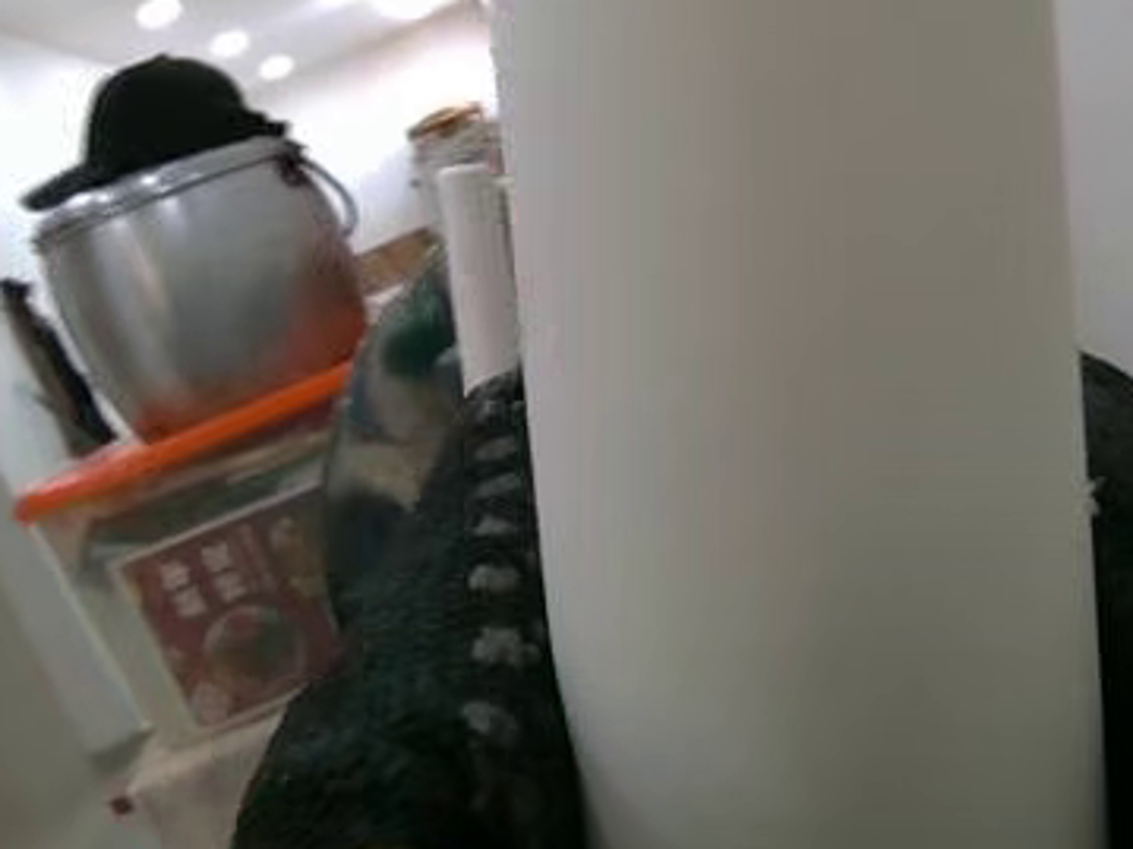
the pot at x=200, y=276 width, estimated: 10.7 inches
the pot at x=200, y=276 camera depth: 44.9 inches
